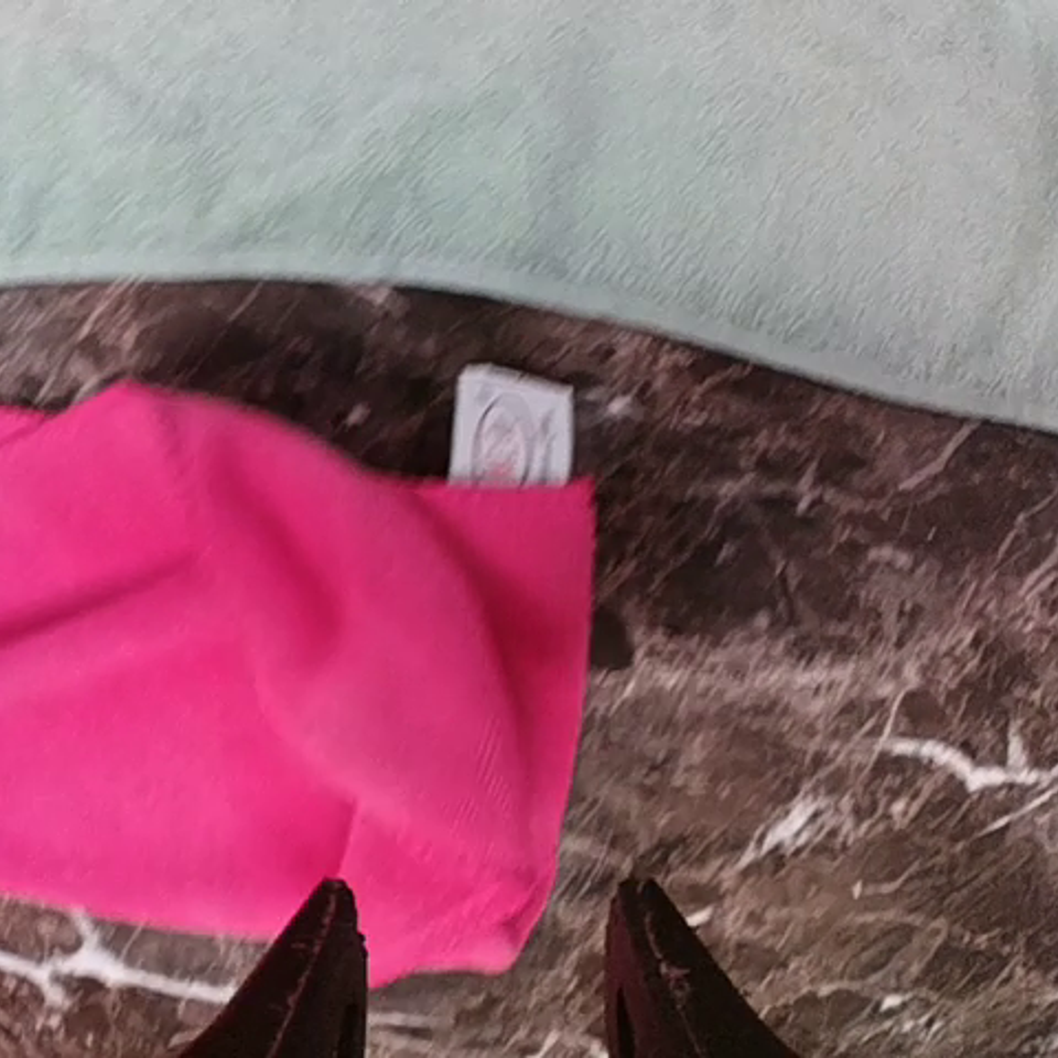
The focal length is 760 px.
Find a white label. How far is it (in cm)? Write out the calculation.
Pixel: (512, 424)
Opposite edges: (453, 422), (574, 430)
Apparent size = √((574 − 453)² + (430 − 422)²) = 121 px
Physical size ≈ 2.6 cm
Distance from the camera = focal length × physical size / apparent size = 760 × 2.6 / 121 = 16.3 cm
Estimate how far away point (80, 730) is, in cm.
16.7
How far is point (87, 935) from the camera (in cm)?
18.1
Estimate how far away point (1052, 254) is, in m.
0.167
